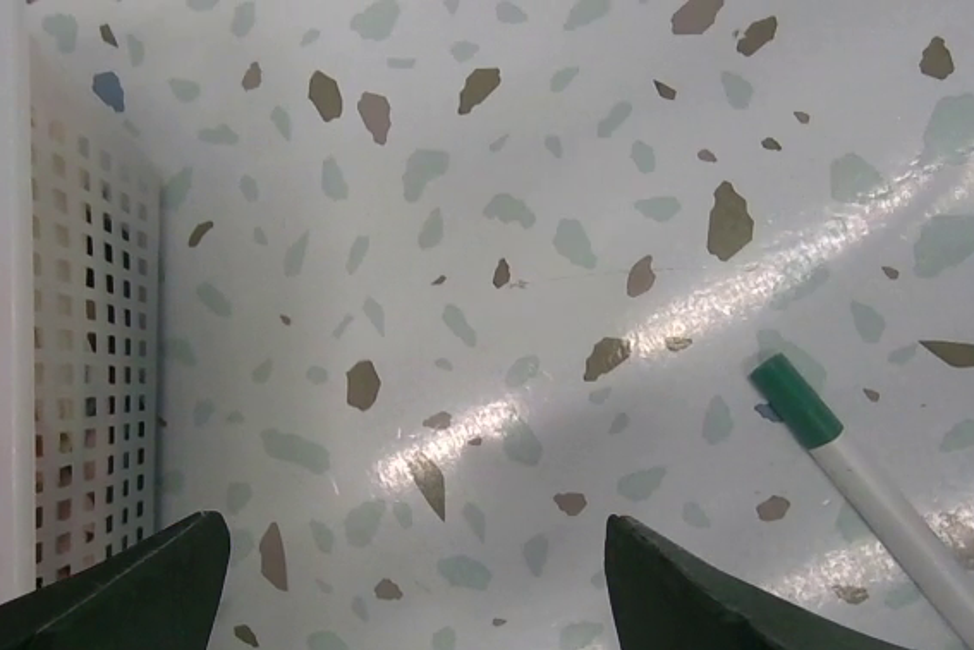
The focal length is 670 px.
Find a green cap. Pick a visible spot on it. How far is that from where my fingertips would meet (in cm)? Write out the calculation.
Where the fingertips would meet: pixel (413, 529), depth ≈ 14.8 cm
Green cap: pixel (777, 379), depth ≈ 21.1 cm
Forward = object depth − fingertip depth = 21.1 − 14.8 = 6.3 cm
Right of the fingertips ≈ 11.2 cm
Down from the fingertips ≈ -3.7 cm
Total distance = √(forward² + right² + down²) = √(6.3² + 11.2² + (-3.7)²) = 13.4 cm
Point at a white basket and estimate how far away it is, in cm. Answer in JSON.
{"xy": [71, 219], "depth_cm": 20.7}
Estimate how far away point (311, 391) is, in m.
0.264
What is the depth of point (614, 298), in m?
0.231
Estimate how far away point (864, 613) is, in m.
0.213
